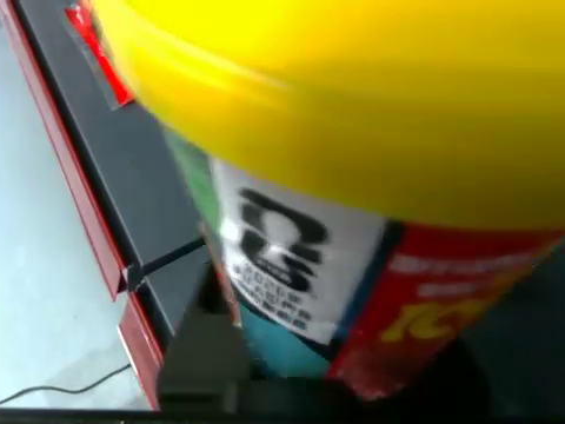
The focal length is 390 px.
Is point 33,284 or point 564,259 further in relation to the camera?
point 33,284

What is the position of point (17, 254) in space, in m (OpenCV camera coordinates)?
(-0.915, 0.148, 1.274)

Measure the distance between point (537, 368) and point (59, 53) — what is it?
456 millimetres

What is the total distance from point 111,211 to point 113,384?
0.998 metres

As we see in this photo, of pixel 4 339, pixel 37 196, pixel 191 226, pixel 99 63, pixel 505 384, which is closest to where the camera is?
pixel 505 384

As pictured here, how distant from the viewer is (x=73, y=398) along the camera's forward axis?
3.418 feet

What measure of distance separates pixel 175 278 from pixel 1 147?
1.740 meters

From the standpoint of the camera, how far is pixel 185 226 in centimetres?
26.0

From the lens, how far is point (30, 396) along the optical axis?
104.8 centimetres

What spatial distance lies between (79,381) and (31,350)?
0.191 meters

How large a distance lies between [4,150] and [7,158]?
0.185 feet

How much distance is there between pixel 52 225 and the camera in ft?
4.377

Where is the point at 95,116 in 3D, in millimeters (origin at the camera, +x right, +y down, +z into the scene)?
(-158, -81, 317)

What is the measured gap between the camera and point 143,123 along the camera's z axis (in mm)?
314

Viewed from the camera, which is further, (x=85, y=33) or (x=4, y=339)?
(x=4, y=339)

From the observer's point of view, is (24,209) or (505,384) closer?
(505,384)

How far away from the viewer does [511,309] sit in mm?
230

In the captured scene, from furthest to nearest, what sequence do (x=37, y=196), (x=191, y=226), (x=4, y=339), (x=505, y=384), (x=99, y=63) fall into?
1. (x=37, y=196)
2. (x=4, y=339)
3. (x=99, y=63)
4. (x=191, y=226)
5. (x=505, y=384)

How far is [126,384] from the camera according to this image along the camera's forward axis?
106.4 centimetres

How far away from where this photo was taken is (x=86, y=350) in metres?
1.109

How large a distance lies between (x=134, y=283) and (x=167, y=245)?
1.23 inches

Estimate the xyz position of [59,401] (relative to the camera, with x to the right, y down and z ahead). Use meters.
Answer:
(-0.623, 0.528, 1.036)

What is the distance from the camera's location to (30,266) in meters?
1.252
